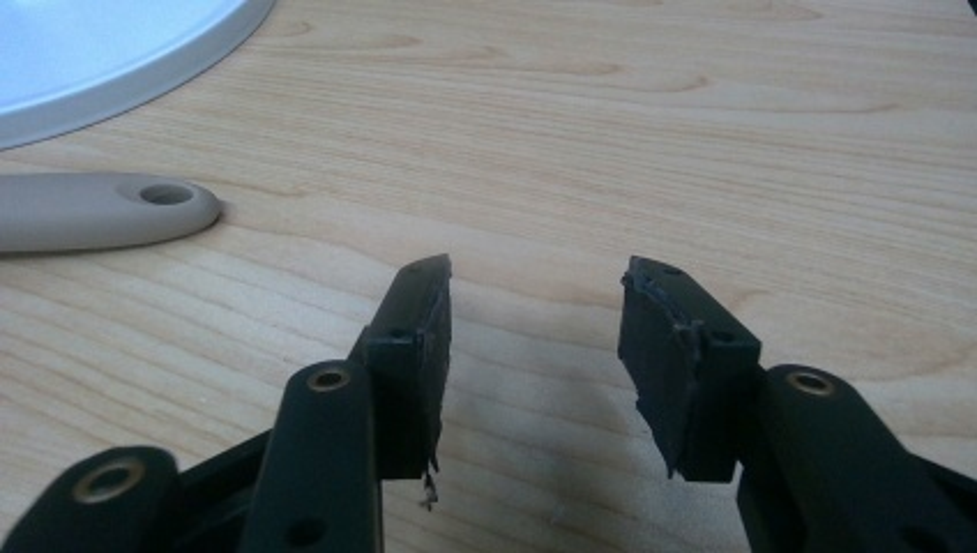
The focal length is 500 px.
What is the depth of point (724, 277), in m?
0.136
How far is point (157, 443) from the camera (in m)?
0.113
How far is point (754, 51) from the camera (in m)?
0.200
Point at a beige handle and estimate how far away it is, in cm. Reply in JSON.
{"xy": [65, 210], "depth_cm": 13.5}
